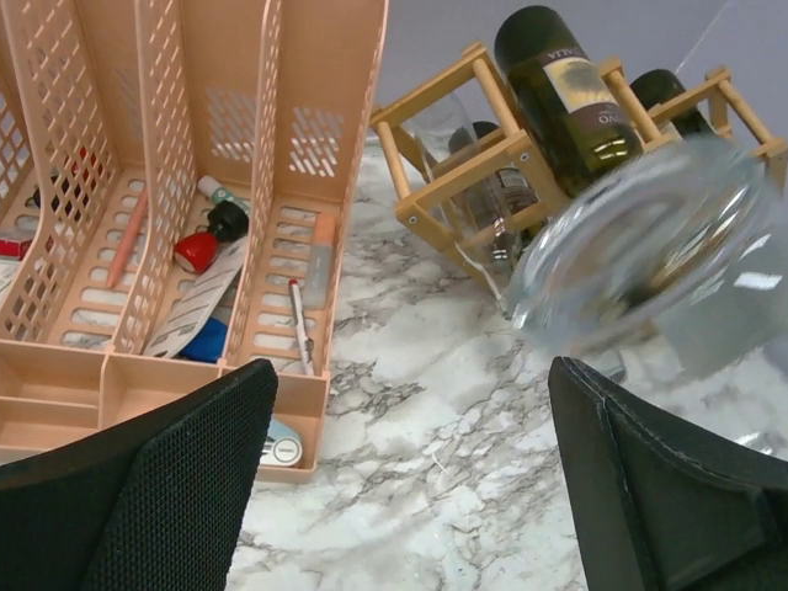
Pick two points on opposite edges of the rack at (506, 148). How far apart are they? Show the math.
Actual size ≈ 12.3 cm
Edges: (396, 214), (529, 137)
Size in the image = sqrt((529 - 396)^2 + (214 - 137)^2) = 154 px
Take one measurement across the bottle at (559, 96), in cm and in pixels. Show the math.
Actual size ≈ 6.9 cm
Edges: (525, 116), (597, 74)
Size in the image = sqrt((597 - 525)^2 + (116 - 74)^2) = 83 px
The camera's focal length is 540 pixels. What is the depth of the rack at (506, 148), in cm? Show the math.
Depth = focal length * actual size / size in the image = 540 * 12.3 / 154 = 43.1 cm
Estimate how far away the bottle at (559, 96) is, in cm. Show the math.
Depth = focal length * actual size / size in the image = 540 * 6.9 / 83 = 44.9 cm
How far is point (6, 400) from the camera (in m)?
0.380
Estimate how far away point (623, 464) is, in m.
0.096
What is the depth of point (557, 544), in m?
0.498
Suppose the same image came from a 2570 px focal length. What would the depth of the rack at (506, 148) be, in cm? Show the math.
Depth = focal length * actual size / size in the image = 2570 * 12.3 / 154 = 205.3 cm
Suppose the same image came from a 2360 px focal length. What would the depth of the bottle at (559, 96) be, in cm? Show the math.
Depth = focal length * actual size / size in the image = 2360 * 6.9 / 83 = 196.2 cm
